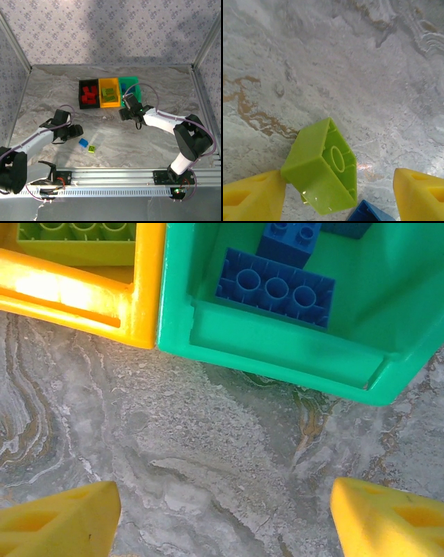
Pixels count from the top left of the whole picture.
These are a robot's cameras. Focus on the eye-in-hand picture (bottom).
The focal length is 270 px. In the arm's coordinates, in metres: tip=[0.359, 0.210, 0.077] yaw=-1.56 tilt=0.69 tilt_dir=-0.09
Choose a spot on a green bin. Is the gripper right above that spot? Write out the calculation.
Green bin: pixel (277, 355)
Going straight down, the gripper lands at: (217, 480)
Offset right in the image ≈ 0.028 m
Offset up in the image ≈ 0.058 m
Image right, in the arm's axes = (cos(yaw), sin(yaw)) = (cos(-1.56), sin(-1.56)) = (0.011, -1.000)
Image up, in the arm's axes = (-sin(yaw), cos(yaw)) = (1.000, 0.011)
Move = offset right * image right + offset up * image up = 0.028 * (0.011, -1.000) + 0.058 * (1.000, 0.011) = (0.058, -0.027) m
Goal = tip + move = (0.359, 0.210) + (0.058, -0.027) = (0.417, 0.183) m
Distance to move = sqrt(0.058^2 + (-0.027)^2) = 0.064 m
Lined up (within 0.02 m)? 0.064 >= 0.02, so no
